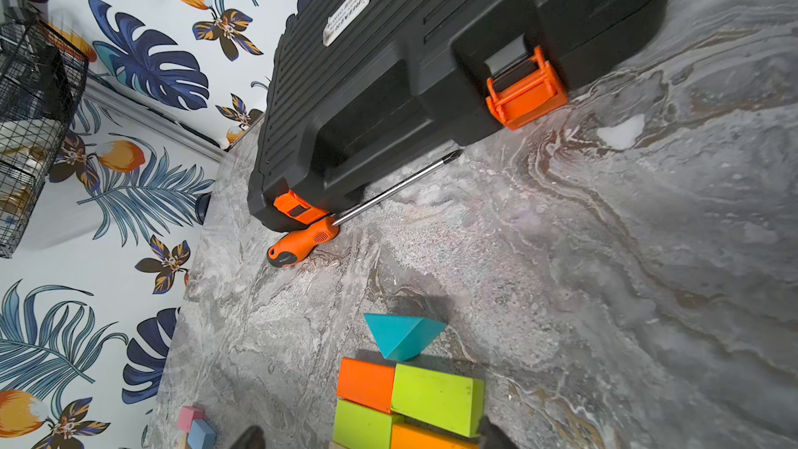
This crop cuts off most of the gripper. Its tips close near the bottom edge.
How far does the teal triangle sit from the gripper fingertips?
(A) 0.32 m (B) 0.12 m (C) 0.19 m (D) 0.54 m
B
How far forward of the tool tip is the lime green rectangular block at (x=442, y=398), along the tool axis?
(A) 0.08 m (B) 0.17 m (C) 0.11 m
A
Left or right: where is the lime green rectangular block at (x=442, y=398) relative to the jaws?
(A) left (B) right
B
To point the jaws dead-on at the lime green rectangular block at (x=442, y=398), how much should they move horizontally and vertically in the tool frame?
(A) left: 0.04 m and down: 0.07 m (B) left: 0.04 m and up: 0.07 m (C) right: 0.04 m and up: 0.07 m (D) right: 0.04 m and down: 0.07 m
D
